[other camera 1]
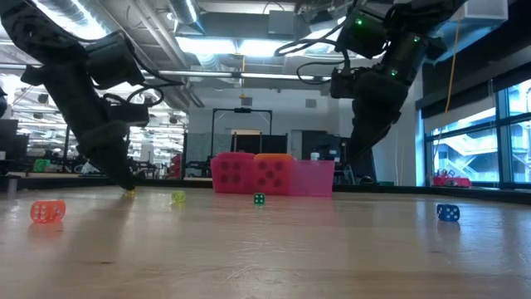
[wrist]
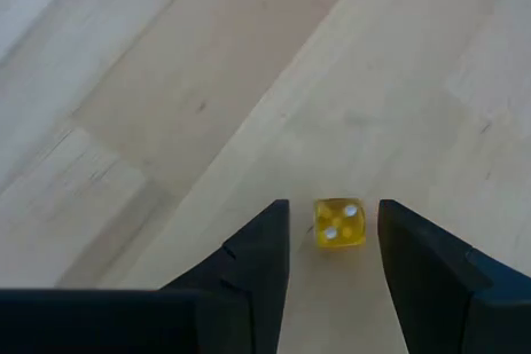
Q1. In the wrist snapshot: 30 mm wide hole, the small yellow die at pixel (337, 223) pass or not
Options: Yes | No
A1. Yes

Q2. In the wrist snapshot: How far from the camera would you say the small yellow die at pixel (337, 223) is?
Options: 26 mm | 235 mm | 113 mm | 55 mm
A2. 113 mm

